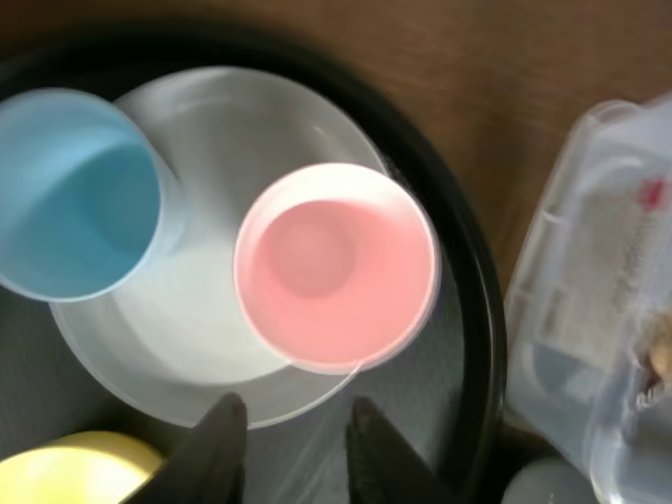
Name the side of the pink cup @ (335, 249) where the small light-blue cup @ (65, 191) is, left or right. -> Left.
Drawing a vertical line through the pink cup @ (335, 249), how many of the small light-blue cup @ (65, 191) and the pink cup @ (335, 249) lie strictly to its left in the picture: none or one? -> One.
